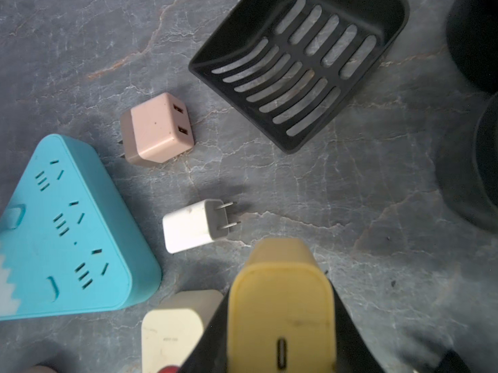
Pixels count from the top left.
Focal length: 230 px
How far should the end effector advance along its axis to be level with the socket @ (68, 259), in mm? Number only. 53
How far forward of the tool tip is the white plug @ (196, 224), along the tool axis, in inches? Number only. 2.1
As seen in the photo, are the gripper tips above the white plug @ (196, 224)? no
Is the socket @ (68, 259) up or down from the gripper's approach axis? down
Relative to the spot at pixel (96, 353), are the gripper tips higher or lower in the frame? higher
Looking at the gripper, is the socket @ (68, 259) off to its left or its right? left
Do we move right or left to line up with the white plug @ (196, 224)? left
